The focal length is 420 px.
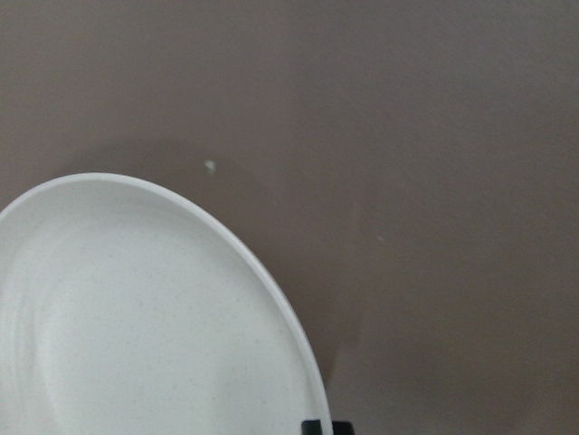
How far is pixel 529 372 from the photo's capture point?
163 mm

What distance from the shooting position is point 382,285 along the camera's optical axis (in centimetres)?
17.6

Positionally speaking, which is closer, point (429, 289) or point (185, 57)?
point (429, 289)

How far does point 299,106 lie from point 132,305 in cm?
12.5

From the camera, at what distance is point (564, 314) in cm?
15.7

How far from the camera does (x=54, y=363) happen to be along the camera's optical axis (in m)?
0.225

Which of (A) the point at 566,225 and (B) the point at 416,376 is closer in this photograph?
(A) the point at 566,225

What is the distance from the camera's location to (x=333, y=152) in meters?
0.177

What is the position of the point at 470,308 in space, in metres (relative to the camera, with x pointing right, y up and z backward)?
(0.072, -0.037, -0.167)

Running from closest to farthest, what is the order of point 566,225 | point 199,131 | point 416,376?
point 566,225
point 416,376
point 199,131

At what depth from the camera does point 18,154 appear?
8.99 inches

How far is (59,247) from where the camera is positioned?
0.686ft

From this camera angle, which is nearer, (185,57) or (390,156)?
(390,156)

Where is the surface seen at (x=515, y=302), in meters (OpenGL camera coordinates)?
(0.087, -0.033, -0.162)

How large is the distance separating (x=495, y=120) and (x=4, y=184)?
9.85 inches

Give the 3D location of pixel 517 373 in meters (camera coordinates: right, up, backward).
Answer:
(0.089, -0.062, -0.164)

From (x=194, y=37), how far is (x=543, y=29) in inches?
5.60

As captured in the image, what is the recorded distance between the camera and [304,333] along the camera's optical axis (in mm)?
187

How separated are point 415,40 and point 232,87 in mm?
80

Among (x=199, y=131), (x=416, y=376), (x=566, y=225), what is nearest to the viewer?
(x=566, y=225)

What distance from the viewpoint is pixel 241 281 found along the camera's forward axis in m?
0.191

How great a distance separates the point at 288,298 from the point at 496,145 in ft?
0.348

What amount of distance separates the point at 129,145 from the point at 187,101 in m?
0.038
